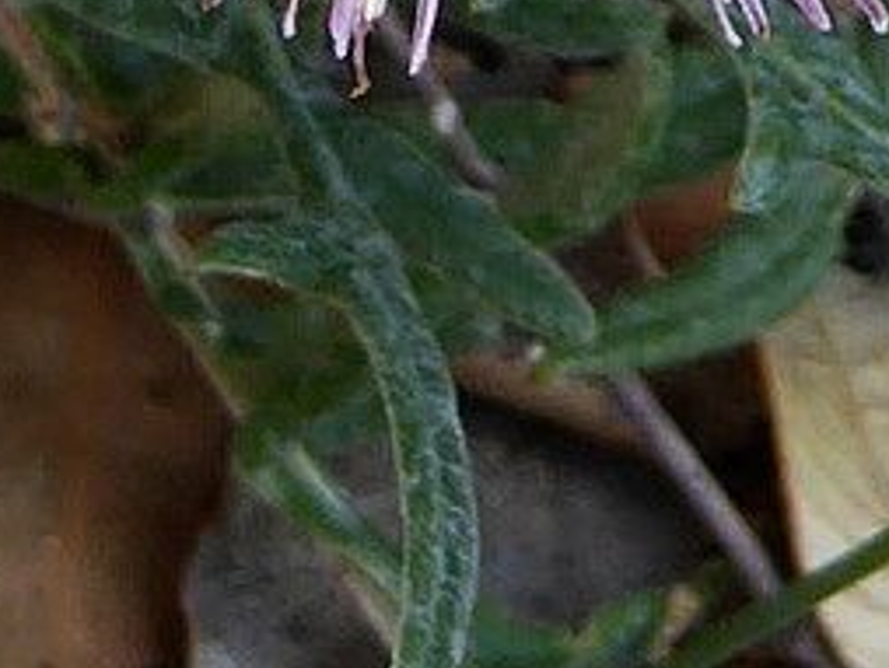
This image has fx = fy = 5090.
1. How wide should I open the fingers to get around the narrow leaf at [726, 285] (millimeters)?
Close to 4 mm.
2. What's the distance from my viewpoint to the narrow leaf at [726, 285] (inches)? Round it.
The camera is 8 in from the narrow leaf at [726, 285].
